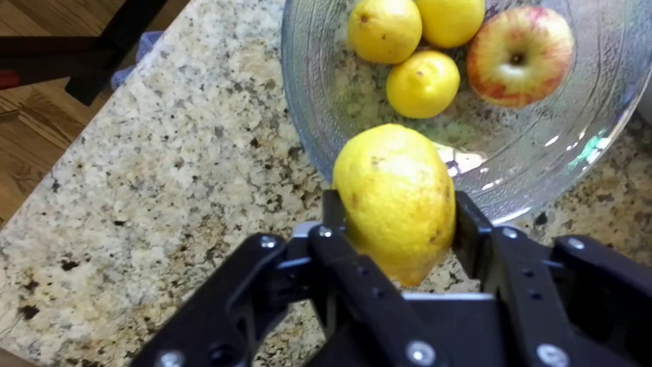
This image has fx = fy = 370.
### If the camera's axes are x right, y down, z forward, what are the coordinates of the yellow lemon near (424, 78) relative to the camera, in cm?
(7.9, -8.8, 30.9)

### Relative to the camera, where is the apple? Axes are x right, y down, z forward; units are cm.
(15.5, -10.3, 30.2)

